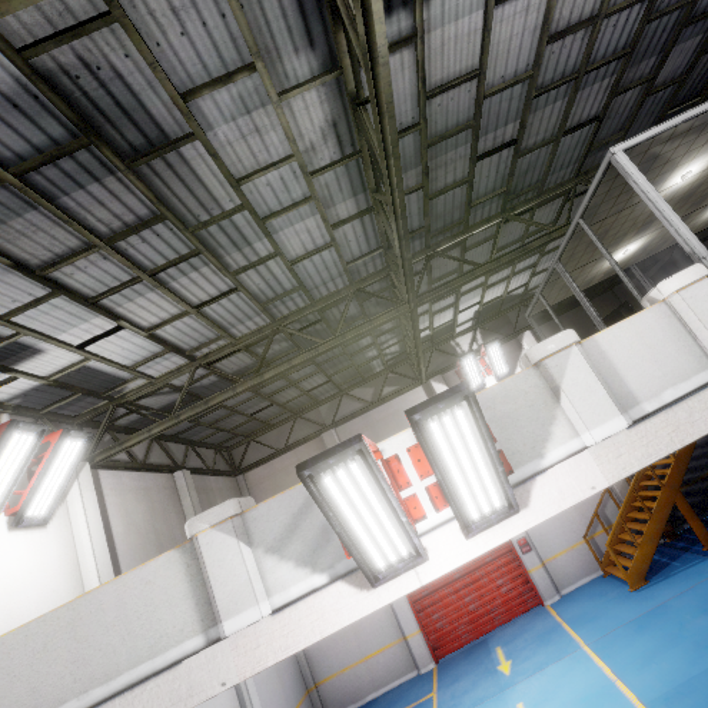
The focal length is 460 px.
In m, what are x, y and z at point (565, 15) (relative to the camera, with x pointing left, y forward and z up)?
(-2.92, 5.78, 4.65)

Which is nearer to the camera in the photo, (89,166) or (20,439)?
(89,166)

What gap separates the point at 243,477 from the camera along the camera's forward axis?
17.2m

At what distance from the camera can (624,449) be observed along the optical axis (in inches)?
177

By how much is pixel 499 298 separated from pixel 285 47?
40.0 feet

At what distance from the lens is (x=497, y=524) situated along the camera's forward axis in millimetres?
4446

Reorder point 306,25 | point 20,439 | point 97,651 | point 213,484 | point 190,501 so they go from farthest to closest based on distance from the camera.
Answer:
point 213,484 → point 190,501 → point 20,439 → point 97,651 → point 306,25

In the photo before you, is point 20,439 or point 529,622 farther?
point 529,622

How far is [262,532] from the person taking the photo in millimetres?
4970

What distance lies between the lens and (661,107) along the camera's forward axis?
884 cm

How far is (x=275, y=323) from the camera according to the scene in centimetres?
1023

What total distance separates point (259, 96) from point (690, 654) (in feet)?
37.7

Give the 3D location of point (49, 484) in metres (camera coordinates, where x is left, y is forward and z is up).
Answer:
(5.00, 8.22, -2.12)

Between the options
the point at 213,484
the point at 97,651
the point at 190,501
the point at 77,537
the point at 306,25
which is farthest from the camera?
the point at 213,484

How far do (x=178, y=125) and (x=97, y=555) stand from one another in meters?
7.77

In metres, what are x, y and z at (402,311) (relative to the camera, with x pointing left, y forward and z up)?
(-1.09, 9.75, 0.95)

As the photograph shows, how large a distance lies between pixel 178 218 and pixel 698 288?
6.55 metres

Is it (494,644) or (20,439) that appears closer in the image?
(20,439)

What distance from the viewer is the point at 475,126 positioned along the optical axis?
700 cm

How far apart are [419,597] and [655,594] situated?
6.96 m

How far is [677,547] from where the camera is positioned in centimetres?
1316

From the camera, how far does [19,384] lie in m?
8.52

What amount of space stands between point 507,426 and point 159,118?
16.4 ft
